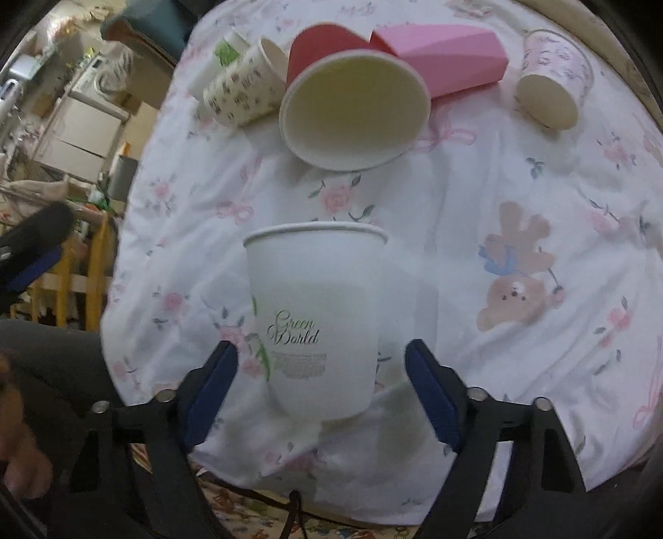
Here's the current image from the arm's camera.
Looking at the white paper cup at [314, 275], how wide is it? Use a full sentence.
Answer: The white paper cup at [314, 275] is roughly 0.052 meters across.
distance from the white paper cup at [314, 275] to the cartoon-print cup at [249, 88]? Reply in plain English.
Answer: Straight-line distance, the white paper cup at [314, 275] to the cartoon-print cup at [249, 88]: 0.161 meters.
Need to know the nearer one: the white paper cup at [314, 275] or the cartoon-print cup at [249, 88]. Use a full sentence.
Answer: Of the cartoon-print cup at [249, 88] and the white paper cup at [314, 275], the one nearer the lens is the white paper cup.
